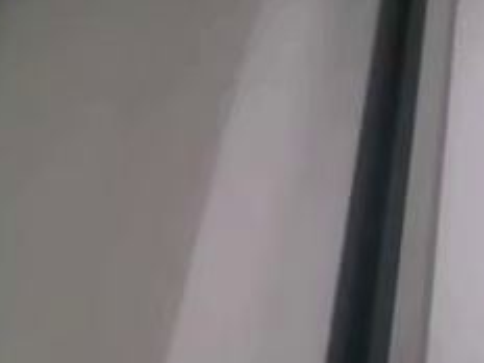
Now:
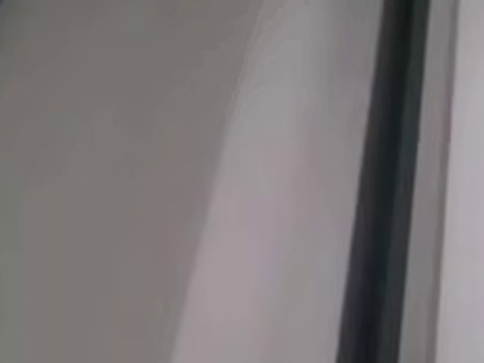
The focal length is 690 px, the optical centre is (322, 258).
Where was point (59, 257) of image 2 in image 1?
[53, 248]
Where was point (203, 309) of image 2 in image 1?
[196, 302]
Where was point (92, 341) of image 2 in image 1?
[85, 332]
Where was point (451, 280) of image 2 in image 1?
[445, 277]
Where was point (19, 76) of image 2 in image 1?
[16, 64]
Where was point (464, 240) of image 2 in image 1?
[458, 238]
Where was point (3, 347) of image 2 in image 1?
out of view
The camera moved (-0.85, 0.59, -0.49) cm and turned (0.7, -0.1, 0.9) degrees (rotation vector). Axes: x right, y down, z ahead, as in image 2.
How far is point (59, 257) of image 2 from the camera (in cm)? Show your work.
Same point in image 1: (53, 248)
Lens distortion: small
Without the rotation = (53, 248) rotated by (-0.7, 0.1, -0.9) degrees = (54, 261)
Disparity in x = 54 - 59 = -5 px, too small to triangulate
Estimated depth ≈ 139.0 cm
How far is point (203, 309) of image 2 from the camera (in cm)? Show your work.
Same point in image 1: (196, 302)
Lens distortion: small
Without the rotation = (196, 302) rotated by (-0.7, 0.1, -0.9) degrees = (198, 312)
Disparity in x = 198 - 203 = -5 px, too small to triangulate
Estimated depth ≈ 123.2 cm
